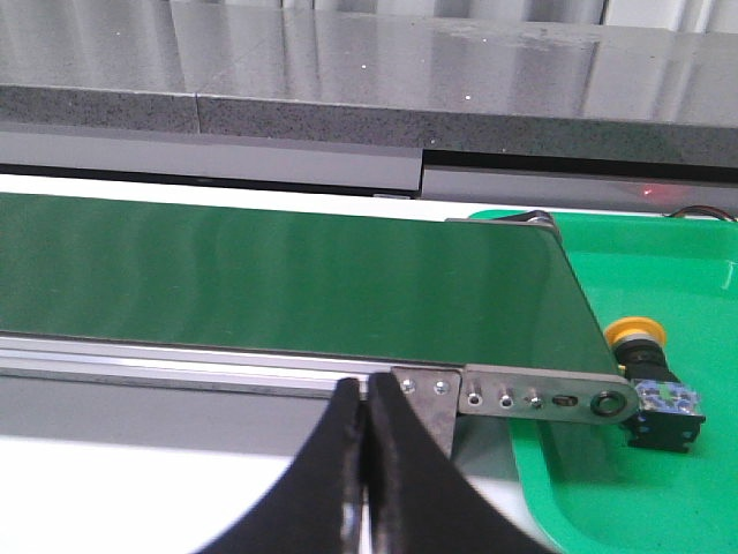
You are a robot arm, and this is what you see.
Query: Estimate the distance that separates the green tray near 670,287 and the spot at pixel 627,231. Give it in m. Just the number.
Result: 0.060
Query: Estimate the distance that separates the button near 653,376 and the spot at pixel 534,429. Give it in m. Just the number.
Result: 0.087
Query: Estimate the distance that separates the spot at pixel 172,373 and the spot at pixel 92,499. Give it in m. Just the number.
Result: 0.071
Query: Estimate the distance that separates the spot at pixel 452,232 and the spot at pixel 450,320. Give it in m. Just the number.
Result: 0.099
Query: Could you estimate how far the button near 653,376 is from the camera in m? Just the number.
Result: 0.319
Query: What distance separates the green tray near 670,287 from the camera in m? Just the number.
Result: 0.455
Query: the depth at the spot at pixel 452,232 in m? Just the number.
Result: 0.380
